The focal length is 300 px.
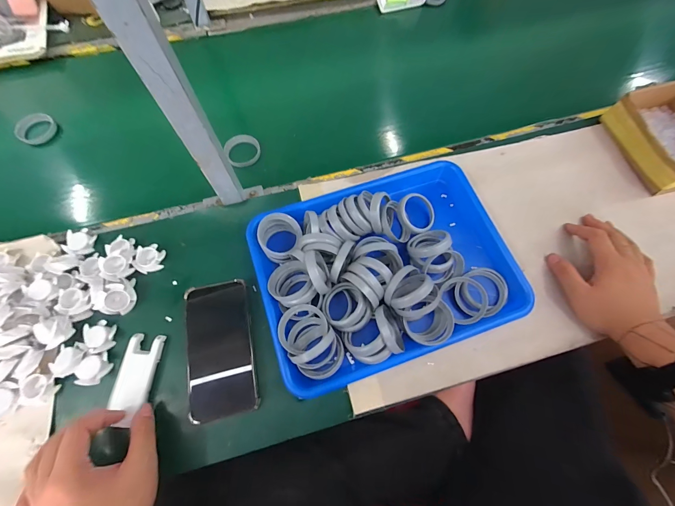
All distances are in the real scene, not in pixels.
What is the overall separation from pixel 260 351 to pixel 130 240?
9.99 inches

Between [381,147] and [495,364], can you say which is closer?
[495,364]

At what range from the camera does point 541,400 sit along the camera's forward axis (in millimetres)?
412

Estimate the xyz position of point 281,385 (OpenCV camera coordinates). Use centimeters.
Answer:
(-7.0, 16.6, 36.9)

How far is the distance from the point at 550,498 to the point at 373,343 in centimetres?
31.0

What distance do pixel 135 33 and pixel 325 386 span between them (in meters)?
0.377

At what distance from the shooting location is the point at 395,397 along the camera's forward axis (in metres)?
0.362

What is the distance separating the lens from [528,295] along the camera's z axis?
385mm

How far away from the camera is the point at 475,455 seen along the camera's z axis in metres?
0.453

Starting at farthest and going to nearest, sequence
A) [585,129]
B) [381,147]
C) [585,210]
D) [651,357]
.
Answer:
[381,147] → [585,129] → [585,210] → [651,357]

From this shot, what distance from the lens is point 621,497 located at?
0.351 meters

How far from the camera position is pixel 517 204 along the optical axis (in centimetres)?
49.4

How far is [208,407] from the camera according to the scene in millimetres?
356

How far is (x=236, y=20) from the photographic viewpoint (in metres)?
0.657

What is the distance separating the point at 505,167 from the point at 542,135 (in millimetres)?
94

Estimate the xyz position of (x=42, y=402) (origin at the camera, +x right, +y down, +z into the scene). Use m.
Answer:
(-0.354, 0.179, 0.356)

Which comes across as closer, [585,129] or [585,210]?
[585,210]

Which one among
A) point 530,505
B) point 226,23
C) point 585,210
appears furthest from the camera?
point 226,23

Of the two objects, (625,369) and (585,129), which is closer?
(625,369)

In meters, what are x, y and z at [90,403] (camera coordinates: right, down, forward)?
(-0.303, 0.184, 0.363)

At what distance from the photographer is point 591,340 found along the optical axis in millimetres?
401

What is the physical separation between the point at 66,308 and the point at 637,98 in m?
0.921

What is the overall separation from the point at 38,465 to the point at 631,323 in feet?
2.167
